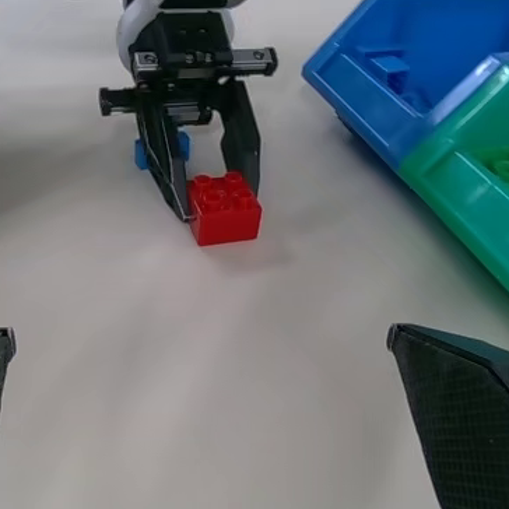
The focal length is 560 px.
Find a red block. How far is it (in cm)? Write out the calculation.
Location: (224, 206)
Endpoints: (193, 211), (258, 204)
Span in the image = √((258 − 193)² + (211 − 204)²) = 65 px
True span ≈ 3.3 cm
Distance from the camera = focal length × true span / span in the image = 560 × 3.3 / 65 = 28.4 cm
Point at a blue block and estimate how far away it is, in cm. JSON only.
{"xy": [420, 45], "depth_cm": 35.7}
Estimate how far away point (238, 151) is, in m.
0.30
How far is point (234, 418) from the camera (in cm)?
20.4
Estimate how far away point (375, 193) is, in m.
0.31
